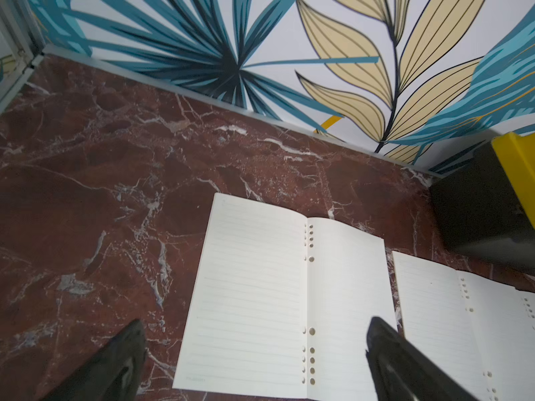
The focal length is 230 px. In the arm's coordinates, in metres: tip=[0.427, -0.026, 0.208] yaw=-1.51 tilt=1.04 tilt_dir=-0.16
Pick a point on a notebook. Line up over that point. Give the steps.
Notebook: pixel (293, 284)
Spot straight below the gripper: (195, 335)
Offset right in the picture ≈ 0.123 m
Offset up in the picture ≈ 0.056 m
Picture right, in the arm's axes = (cos(yaw), sin(yaw)) = (cos(-1.51), sin(-1.51)) = (0.061, -0.998)
Picture up, in the arm's axes = (-sin(yaw), cos(yaw)) = (0.998, 0.061)
Move = offset right × picture right + offset up × picture up = 0.123 × (0.061, -0.998) + 0.056 × (0.998, 0.061) = (0.063, -0.119) m
Target = tip + move = (0.427, -0.026) + (0.063, -0.119) = (0.490, -0.145) m
Length of the move = √(0.063² + (-0.119)²) = 0.135 m
Lined up to begin with (within 0.02 m)? 0.135 ≥ 0.02, so no
